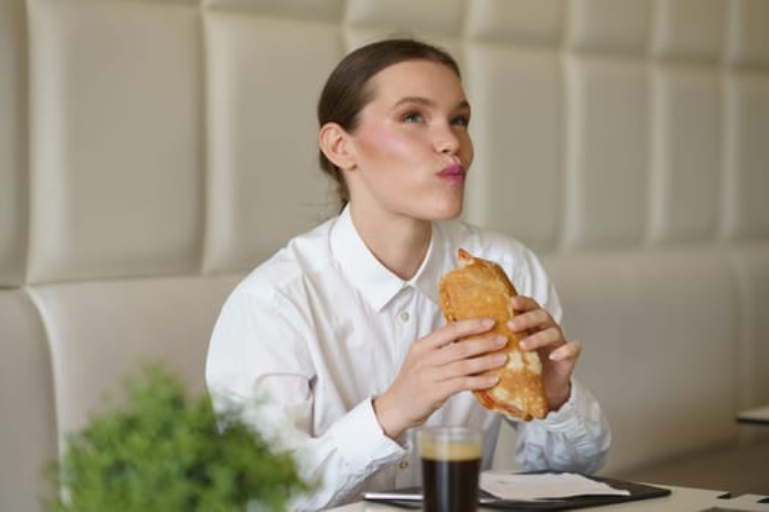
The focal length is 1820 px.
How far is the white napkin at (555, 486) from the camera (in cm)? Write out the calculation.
Endpoints: (479, 489), (627, 490)
Actual span ≈ 20.2 cm
Span in pixels = √((627 − 479)² + (490 − 489)²) = 148 px
Distance = focal length × actual span ÷ span in pixels = 1820 × 20.2 ÷ 148 = 248.4 cm
